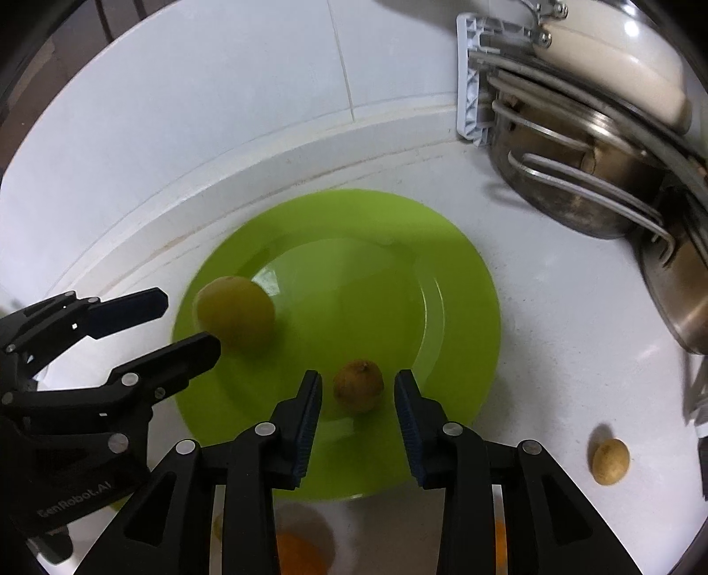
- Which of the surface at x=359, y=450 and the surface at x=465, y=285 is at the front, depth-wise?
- The surface at x=359, y=450
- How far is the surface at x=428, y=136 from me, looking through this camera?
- 10.6 in
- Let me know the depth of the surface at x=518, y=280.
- 6.8 in
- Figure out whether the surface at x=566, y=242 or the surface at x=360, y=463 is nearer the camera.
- The surface at x=360, y=463
